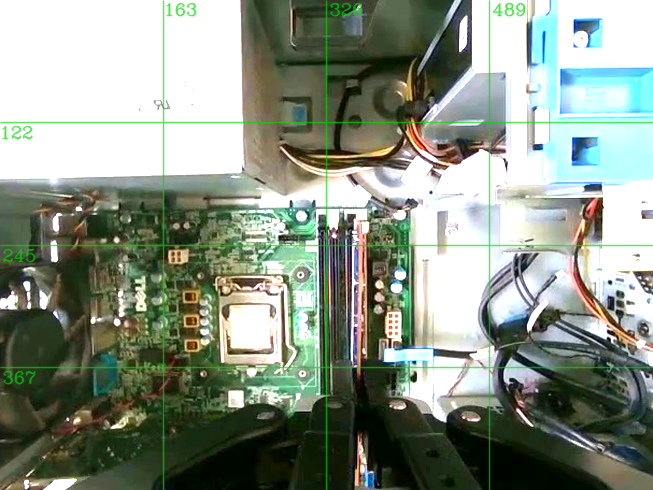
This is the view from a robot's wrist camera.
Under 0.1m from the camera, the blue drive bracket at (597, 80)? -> no
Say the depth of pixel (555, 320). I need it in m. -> 0.319m
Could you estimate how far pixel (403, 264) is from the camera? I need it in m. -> 0.317m
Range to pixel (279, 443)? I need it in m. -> 0.104m
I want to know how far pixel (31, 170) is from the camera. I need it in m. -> 0.173m
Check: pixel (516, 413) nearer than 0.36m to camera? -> yes
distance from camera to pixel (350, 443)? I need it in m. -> 0.091m
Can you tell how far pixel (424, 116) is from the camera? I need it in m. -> 0.258m
